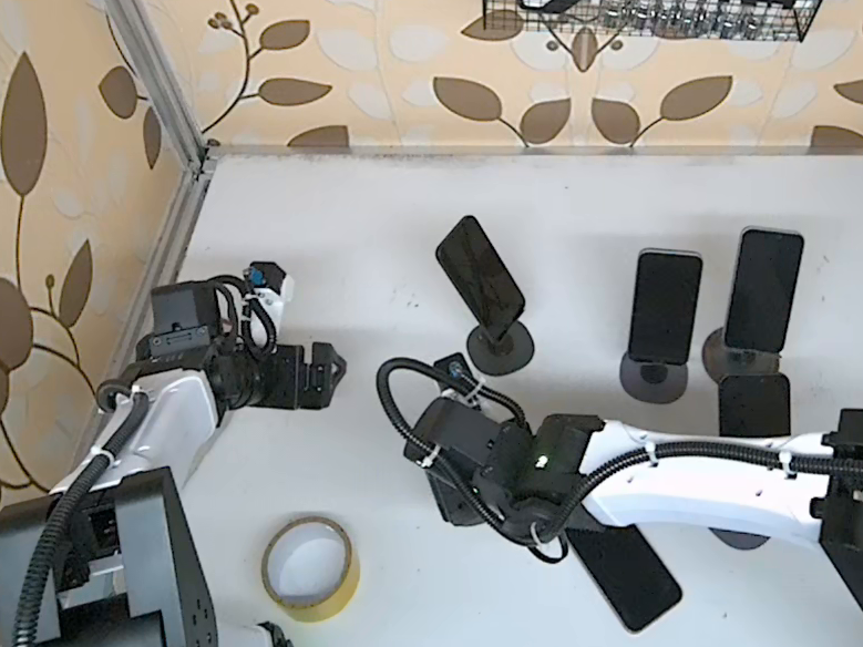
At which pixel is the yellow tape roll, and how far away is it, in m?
(329, 608), 0.822 m
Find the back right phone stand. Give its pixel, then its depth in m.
(722, 360), 0.994 m
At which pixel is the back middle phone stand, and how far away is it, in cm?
(656, 381), 98.8 cm
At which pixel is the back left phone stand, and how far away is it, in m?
(503, 356), 1.017 m
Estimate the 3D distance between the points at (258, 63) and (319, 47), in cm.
9.3
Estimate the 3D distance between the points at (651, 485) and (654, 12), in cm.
54.0
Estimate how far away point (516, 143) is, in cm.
126.3
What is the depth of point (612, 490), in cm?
56.4
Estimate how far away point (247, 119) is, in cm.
122.7
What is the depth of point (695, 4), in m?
0.881
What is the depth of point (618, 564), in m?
0.845
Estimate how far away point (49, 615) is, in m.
0.434
